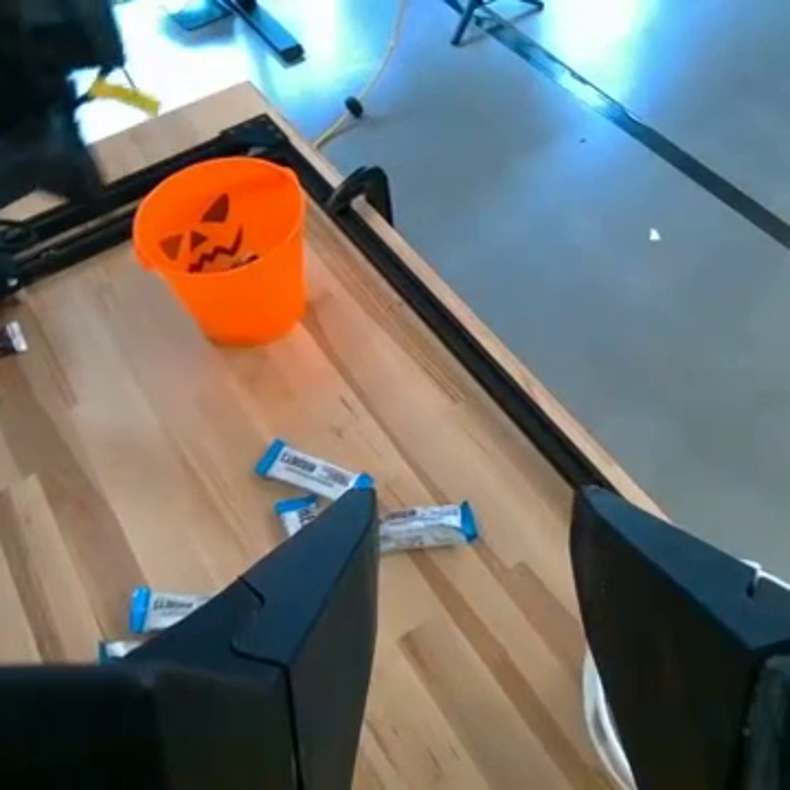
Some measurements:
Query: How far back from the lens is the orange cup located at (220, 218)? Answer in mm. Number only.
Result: 685
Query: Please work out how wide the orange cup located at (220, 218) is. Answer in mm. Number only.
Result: 142
